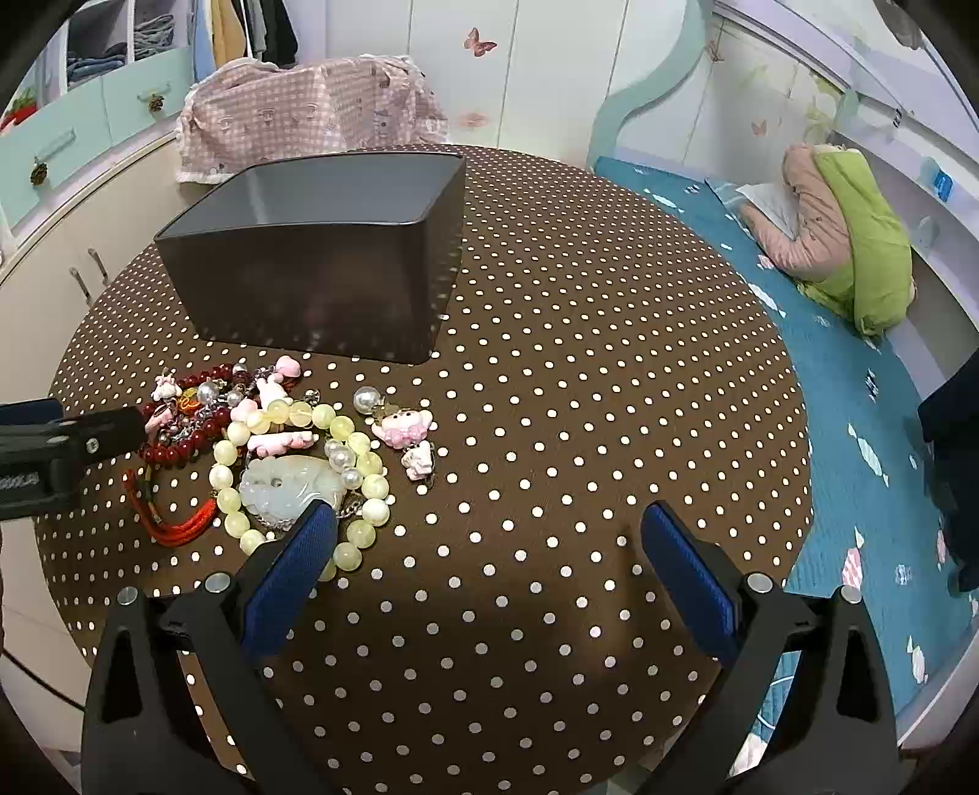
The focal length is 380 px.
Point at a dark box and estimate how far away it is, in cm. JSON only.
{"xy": [328, 252], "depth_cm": 12.3}
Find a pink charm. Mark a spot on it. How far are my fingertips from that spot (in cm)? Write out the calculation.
Where the fingertips would meet: pixel (491, 502), depth ≈ 12.9 cm
Pink charm: pixel (402, 428), depth ≈ 14.0 cm
Ahead = object depth − fingertip depth = 14.0 − 12.9 = 1.1 cm
Right of the fingertips ≈ -3.4 cm
Down from the fingertips ≈ -2.5 cm
Straight-line distance = √(ahead² + right² + down²) = √(1.1² + (-3.4)² + (-2.5)²) = 4.4 cm
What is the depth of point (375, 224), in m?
0.114
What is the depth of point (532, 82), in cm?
107.5
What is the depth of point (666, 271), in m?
0.241
